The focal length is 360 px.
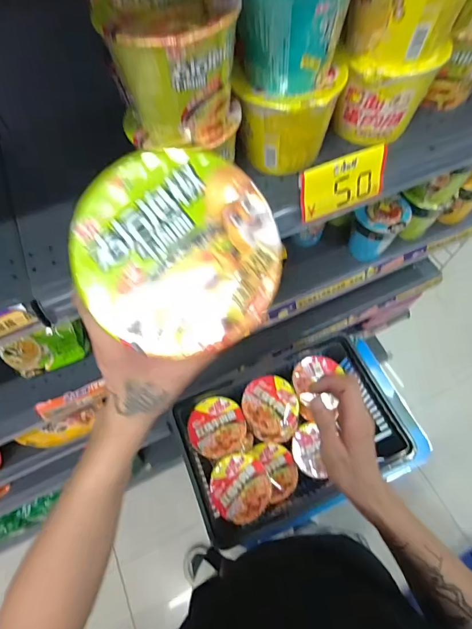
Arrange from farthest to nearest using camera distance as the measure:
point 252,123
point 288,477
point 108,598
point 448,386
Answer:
point 448,386 > point 108,598 > point 288,477 > point 252,123

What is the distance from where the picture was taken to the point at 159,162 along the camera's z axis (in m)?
0.233

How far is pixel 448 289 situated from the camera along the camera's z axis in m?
2.147

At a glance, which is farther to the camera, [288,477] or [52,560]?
[288,477]

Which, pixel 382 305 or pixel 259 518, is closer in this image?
pixel 259 518

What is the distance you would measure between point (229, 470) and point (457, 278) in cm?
191.1

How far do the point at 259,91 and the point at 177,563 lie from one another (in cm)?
151.0

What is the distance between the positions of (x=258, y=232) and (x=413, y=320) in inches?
96.90

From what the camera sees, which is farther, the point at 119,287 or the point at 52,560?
the point at 52,560

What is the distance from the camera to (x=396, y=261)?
795 mm

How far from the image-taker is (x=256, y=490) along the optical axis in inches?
30.54

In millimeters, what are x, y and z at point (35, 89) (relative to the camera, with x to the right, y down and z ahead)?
(-300, -337, 539)

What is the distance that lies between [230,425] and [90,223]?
69.7 centimetres

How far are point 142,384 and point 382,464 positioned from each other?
688 millimetres

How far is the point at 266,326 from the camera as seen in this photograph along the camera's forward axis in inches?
29.70

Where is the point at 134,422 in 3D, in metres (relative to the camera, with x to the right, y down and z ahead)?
(-0.087, 0.093, 0.311)

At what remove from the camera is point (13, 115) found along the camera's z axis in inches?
21.58

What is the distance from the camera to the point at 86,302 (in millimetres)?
229

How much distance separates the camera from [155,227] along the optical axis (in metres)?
0.235

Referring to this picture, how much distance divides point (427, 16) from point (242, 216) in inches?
13.98

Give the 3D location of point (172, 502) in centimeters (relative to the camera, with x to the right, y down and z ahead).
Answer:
(-24.3, 71.4, 137.0)

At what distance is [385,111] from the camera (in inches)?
18.95

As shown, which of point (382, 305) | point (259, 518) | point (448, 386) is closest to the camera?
point (259, 518)
